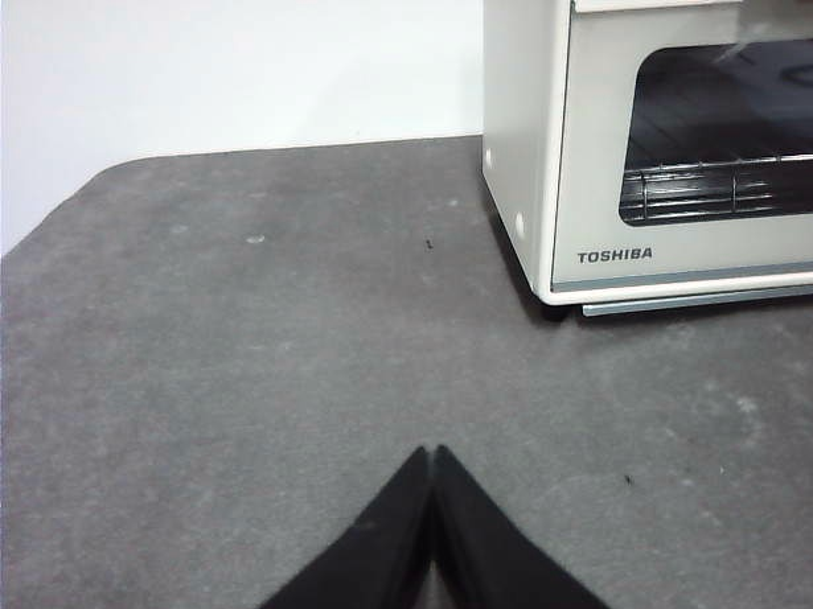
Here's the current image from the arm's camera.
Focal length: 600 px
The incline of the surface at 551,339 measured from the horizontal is 0 deg.
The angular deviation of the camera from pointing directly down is 58 deg.
